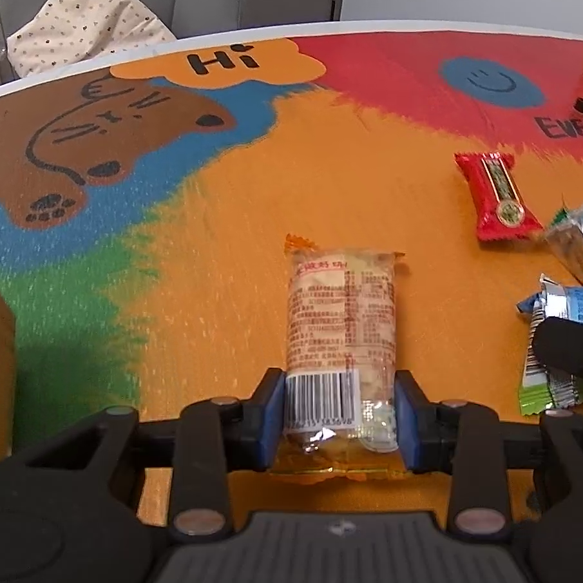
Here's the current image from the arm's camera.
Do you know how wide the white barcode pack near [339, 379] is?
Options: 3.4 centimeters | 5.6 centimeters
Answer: 3.4 centimeters
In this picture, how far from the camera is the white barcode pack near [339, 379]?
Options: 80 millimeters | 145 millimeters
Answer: 145 millimeters
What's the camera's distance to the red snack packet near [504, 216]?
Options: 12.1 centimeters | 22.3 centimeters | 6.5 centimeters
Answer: 22.3 centimeters
